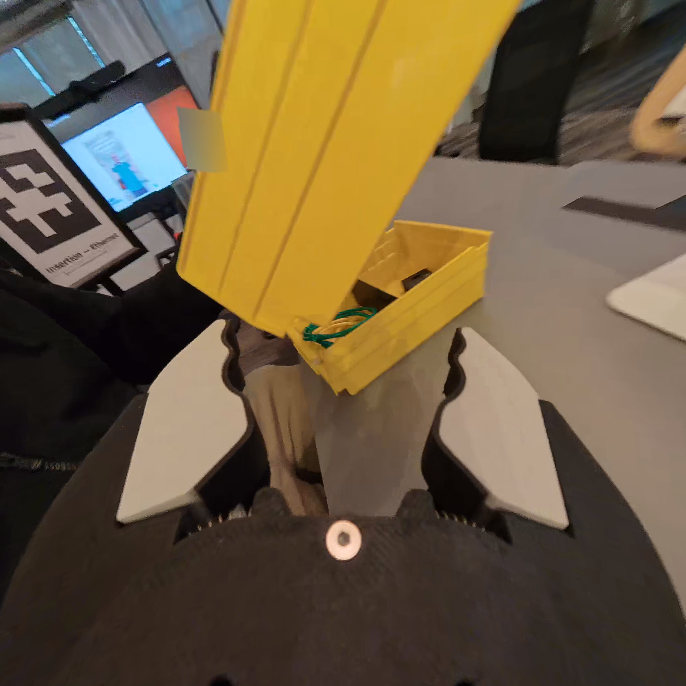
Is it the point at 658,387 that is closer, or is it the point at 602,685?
the point at 602,685

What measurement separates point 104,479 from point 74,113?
4.10 m

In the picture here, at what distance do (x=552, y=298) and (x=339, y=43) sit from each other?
1.342 feet

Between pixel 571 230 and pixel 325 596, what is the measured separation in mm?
645

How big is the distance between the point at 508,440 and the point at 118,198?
4.11 m

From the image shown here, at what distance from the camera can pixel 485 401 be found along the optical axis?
0.272 ft

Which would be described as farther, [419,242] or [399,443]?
[419,242]

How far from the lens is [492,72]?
1175mm

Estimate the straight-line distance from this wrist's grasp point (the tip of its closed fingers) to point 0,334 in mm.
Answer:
335

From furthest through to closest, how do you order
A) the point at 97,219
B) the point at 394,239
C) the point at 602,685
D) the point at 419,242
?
the point at 97,219 → the point at 394,239 → the point at 419,242 → the point at 602,685

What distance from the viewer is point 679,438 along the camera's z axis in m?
0.24

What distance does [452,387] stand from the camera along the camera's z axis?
10.0 centimetres

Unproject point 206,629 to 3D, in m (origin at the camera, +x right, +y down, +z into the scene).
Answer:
(-0.019, 0.040, 0.040)

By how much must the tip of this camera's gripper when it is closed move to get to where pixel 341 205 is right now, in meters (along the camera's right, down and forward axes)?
(-0.001, -0.066, 0.016)

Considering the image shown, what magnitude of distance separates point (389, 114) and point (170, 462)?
16.3 centimetres

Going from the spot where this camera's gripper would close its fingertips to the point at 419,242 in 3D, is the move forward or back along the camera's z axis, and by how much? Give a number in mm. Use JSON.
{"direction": "forward", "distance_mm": 379}

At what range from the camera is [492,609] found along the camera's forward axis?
4.2 cm

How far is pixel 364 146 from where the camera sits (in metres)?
0.14

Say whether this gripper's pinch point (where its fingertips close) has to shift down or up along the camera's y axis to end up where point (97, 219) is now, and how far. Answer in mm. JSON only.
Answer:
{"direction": "up", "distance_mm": 264}

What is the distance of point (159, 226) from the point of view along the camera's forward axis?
3.24 meters

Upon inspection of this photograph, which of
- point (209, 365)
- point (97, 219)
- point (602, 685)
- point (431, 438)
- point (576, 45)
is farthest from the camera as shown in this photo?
point (576, 45)

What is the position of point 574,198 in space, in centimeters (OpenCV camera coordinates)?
(45.4, -28.4, 56.4)

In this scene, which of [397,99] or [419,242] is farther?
[419,242]

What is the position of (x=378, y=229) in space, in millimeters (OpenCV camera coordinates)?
(20, -64, 162)

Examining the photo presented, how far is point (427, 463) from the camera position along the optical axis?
75 mm

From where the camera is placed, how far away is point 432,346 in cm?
42.4

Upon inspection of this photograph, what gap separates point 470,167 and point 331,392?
3.028 feet
